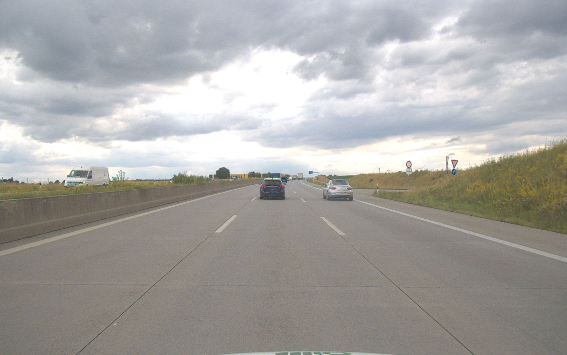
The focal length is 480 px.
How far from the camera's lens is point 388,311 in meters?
5.52

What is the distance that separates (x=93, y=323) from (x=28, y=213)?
317 inches

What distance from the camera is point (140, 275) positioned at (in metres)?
7.44

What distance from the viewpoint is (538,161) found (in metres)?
29.2

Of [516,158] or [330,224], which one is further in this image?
[516,158]

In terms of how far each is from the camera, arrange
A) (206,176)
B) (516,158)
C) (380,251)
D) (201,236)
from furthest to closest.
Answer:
1. (206,176)
2. (516,158)
3. (201,236)
4. (380,251)

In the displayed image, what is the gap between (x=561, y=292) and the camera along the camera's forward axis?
6.67 metres

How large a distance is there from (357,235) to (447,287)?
238 inches

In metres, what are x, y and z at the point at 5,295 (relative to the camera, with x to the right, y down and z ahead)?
(-3.67, 1.49, 6.19)

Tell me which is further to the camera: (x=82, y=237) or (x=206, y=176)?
(x=206, y=176)

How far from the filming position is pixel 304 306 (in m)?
5.80

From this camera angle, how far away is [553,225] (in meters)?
15.3

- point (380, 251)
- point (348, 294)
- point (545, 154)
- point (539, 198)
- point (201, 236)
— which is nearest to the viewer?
point (348, 294)

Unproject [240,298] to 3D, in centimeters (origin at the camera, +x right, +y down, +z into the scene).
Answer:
(-61, 152, 612)

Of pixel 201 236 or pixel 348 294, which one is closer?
pixel 348 294

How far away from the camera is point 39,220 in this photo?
40.5ft

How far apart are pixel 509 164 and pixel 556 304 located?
29.3 meters

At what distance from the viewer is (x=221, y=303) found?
5.84 m

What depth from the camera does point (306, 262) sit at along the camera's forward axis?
8.77m

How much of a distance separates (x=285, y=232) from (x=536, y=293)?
7.69m

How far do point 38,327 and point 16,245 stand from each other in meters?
6.76

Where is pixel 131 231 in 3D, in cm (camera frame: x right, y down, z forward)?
(-441, 153, 1343)

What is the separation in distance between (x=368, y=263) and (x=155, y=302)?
4.22 meters
